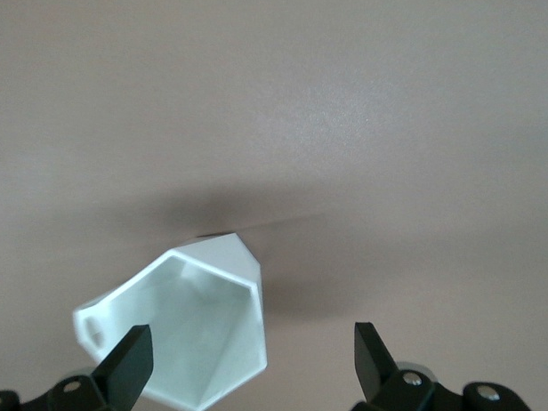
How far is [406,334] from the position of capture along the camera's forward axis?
0.905ft

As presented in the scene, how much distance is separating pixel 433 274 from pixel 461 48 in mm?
169

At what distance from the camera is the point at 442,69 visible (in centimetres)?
24.7

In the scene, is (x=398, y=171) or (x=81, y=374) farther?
(x=398, y=171)

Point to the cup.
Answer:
(198, 332)

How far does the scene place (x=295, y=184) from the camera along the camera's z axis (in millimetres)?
262

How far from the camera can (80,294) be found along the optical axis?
0.28 m

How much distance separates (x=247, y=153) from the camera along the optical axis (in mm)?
260

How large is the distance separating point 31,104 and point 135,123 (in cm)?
7.9

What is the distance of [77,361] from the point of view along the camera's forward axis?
283 mm

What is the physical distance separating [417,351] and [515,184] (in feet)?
0.50

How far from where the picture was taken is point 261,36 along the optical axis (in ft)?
0.81

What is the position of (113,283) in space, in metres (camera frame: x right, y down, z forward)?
(-0.128, 0.062, 0.275)

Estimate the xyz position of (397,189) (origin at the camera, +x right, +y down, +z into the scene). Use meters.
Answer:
(0.094, -0.012, 0.261)

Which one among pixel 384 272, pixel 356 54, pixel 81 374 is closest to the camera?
pixel 81 374

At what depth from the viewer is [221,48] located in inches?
9.80

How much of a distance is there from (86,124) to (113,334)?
157 mm

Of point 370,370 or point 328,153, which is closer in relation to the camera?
point 370,370
